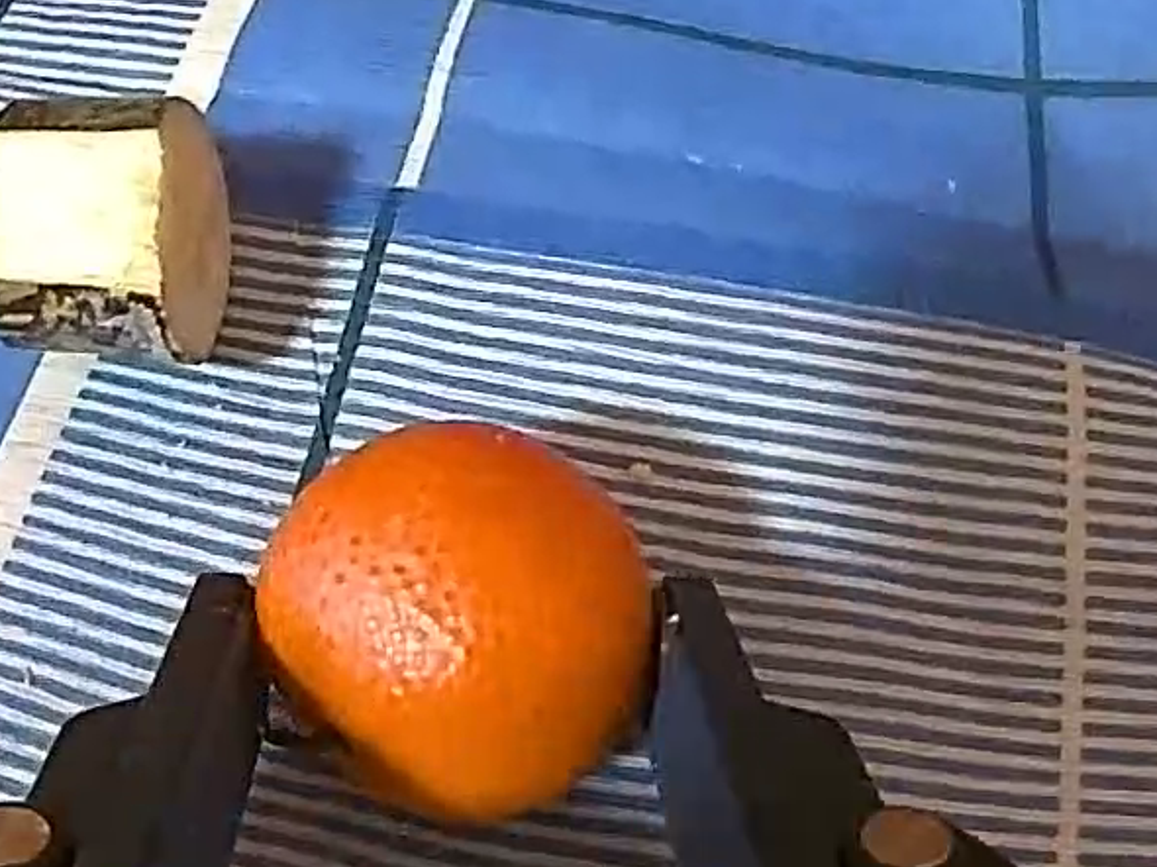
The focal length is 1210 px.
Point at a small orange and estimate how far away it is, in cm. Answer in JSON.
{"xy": [455, 614], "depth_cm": 9.8}
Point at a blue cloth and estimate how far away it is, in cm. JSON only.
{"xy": [869, 14], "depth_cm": 18.8}
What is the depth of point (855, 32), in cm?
18.7
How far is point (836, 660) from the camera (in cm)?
12.8
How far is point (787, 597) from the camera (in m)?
0.13
